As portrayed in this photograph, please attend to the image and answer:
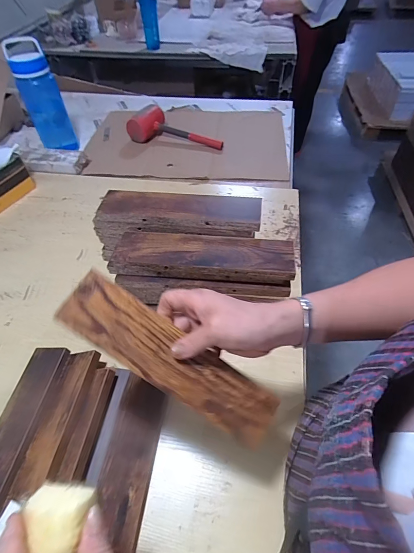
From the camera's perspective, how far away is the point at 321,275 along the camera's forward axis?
1.762 metres

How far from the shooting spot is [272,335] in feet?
0.961

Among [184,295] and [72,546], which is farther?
[184,295]

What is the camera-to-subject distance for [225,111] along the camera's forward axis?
1154mm

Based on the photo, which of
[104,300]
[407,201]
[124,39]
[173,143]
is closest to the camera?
[104,300]

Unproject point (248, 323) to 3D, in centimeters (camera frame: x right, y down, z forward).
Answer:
(3.9, 4.5, 29.1)

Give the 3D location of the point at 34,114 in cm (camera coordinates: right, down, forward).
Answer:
(-51.8, -48.6, 91.2)

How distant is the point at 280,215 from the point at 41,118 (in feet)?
2.558

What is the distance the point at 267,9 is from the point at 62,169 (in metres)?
2.193

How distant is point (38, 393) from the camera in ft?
1.479

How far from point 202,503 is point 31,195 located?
819 millimetres

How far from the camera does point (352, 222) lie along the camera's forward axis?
203.7cm

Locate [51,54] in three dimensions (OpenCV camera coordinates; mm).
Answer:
(-936, -1335, 1835)

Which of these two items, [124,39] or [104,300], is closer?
[104,300]

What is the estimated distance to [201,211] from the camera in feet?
1.489

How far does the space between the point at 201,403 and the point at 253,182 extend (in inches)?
25.79

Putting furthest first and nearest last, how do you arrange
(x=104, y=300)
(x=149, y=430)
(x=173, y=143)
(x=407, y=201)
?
(x=407, y=201) > (x=173, y=143) > (x=149, y=430) > (x=104, y=300)

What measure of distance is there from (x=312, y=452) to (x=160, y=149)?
3.118 feet

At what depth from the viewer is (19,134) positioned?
1.101 m

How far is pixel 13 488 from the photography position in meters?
0.377

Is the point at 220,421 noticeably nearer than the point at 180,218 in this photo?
Yes

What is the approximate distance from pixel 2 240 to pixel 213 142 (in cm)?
65.9

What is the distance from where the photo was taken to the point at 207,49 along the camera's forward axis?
1.697m
